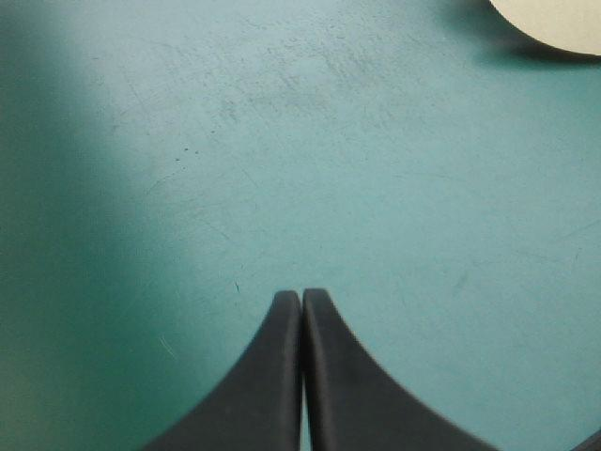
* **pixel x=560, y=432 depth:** 9.2 inches
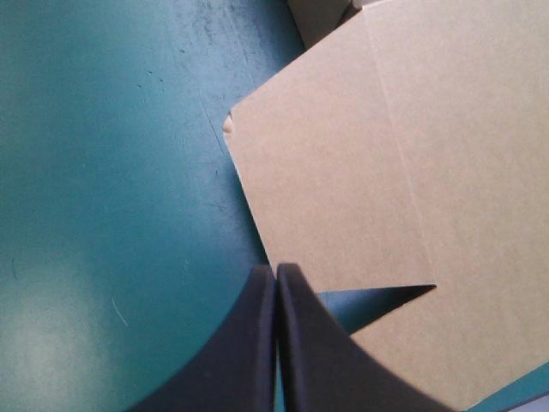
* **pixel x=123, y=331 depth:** 11.6 inches
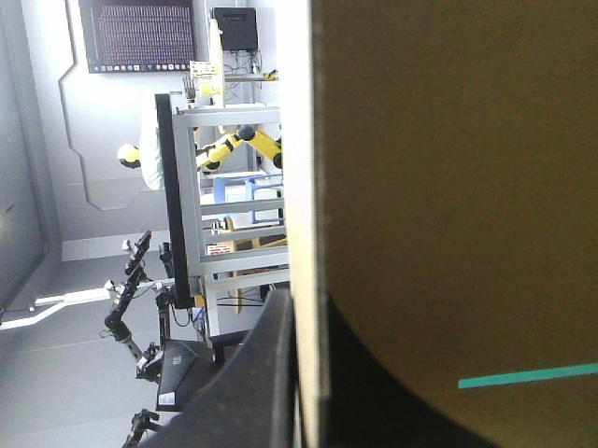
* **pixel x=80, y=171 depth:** 174.8 inches
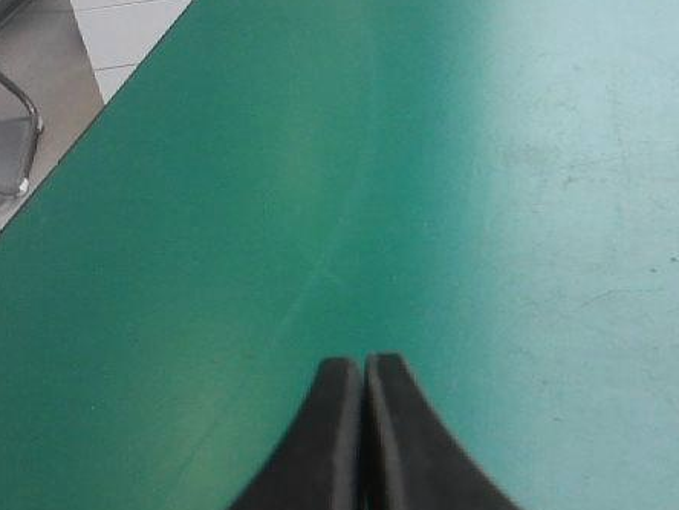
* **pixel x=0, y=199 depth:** 70.7 inches
